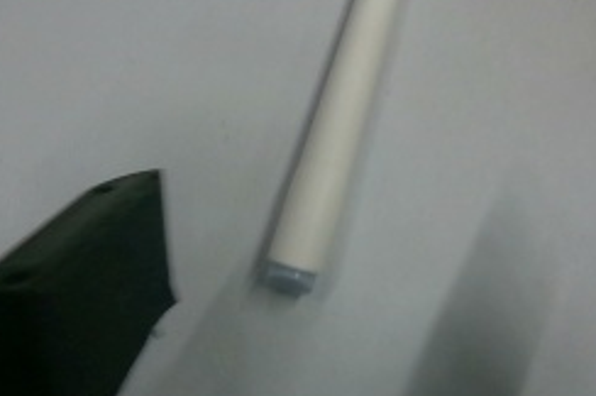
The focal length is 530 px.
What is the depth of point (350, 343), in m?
0.11
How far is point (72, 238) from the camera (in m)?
0.07
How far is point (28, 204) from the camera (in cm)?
12.1
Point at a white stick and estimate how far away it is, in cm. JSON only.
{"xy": [321, 179], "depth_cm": 12.1}
